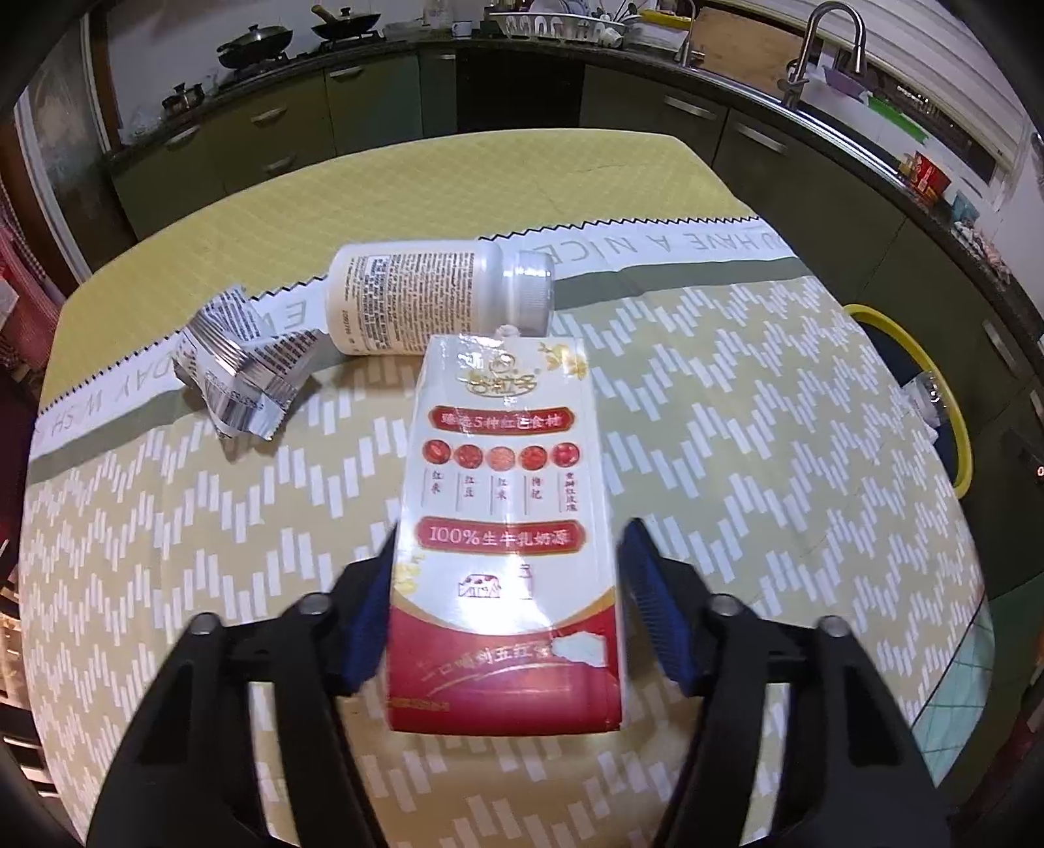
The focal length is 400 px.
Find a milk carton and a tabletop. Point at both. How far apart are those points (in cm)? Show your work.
Milk carton: pixel (506, 522), depth ≈ 9.8 cm
Tabletop: pixel (751, 418), depth ≈ 16.3 cm
Offset across the image ≈ 11.4 cm
Depth offset = 16.3 − 9.8 = 6.5 cm
Distance = √(offset across the image² + depth offset²) = √(11.4² + 6.5²) = 13.1 cm
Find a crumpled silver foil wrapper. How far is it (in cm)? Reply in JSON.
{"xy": [245, 372], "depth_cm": 13.0}
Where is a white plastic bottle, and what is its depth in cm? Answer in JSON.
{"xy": [441, 301], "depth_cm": 13.7}
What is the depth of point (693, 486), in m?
0.145
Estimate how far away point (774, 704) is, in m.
0.097
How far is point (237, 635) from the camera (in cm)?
6.5
